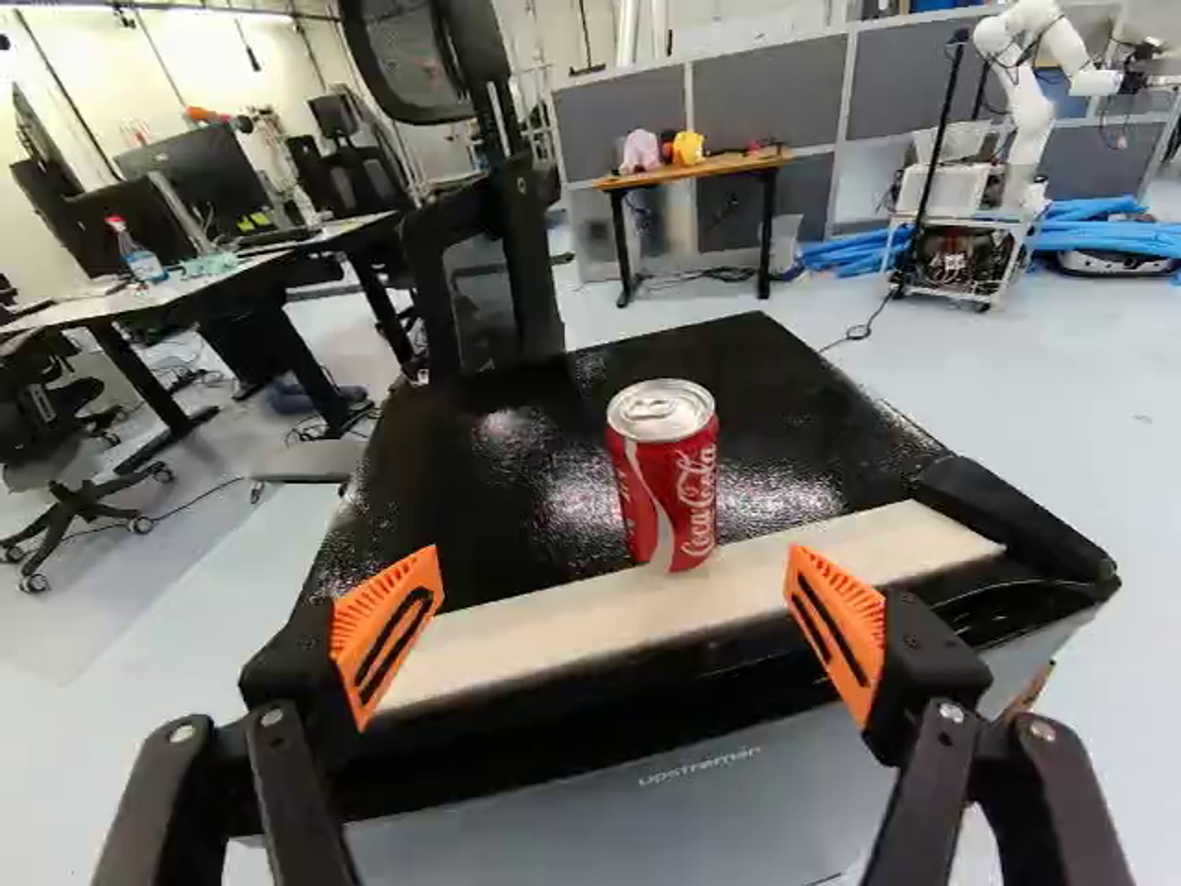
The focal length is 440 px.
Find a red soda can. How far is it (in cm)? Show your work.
Pixel: (663, 475)
Opposite edges: (615, 475), (716, 475)
Apparent size = 716 − 615 = 101 px
True size ≈ 5.3 cm
Depth = focal length × true size / apparent size = 440 × 5.3 / 101 = 23.1 cm
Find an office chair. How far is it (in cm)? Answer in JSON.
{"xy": [484, 257], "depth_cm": 66.7}
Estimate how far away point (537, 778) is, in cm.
21.8
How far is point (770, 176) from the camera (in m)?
2.39
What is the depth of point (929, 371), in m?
1.81
